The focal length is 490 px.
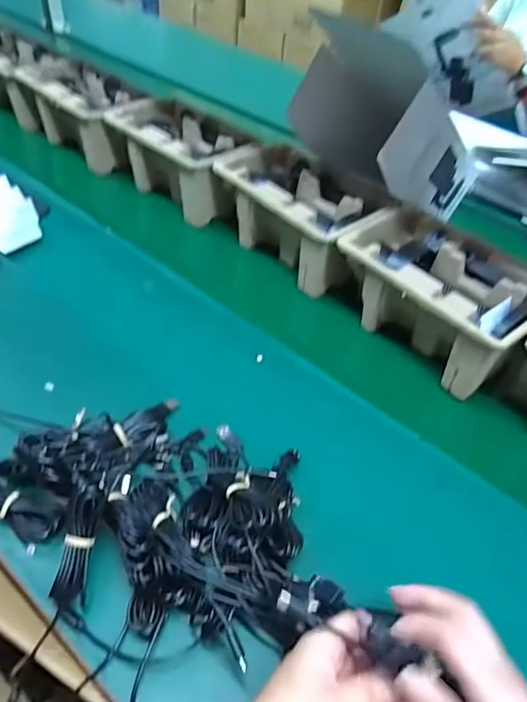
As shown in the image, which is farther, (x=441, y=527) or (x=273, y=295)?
(x=273, y=295)

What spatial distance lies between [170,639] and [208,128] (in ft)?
2.31

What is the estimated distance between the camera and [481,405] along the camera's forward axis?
59.9cm

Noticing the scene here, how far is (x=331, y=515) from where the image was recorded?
0.60 m

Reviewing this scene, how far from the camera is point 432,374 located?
615 mm

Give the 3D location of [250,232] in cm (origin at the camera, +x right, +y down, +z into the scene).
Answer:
(-1.8, -17.2, 70.7)

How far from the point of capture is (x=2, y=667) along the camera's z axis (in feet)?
1.79

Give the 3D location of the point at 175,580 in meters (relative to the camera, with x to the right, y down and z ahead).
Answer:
(-0.067, 0.174, 0.367)

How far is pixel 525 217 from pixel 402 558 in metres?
0.63

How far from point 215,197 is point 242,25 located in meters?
1.79

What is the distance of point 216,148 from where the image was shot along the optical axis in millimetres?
746

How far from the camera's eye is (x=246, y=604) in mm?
350

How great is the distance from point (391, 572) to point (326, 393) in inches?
8.60

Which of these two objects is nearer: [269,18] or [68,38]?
[68,38]

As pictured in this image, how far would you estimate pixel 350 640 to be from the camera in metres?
0.33

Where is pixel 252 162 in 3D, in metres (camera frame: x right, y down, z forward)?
(-0.016, -0.271, 0.697)

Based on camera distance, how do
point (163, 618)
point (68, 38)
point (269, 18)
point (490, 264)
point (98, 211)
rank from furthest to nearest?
point (269, 18) → point (68, 38) → point (98, 211) → point (490, 264) → point (163, 618)

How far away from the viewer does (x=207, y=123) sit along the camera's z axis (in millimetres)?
778

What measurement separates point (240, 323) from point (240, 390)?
0.09 meters

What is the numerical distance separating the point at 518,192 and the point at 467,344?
52.9 centimetres

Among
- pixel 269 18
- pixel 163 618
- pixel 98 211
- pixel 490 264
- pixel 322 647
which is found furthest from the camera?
pixel 269 18

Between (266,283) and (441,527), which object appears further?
(266,283)

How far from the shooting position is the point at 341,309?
65.8 centimetres
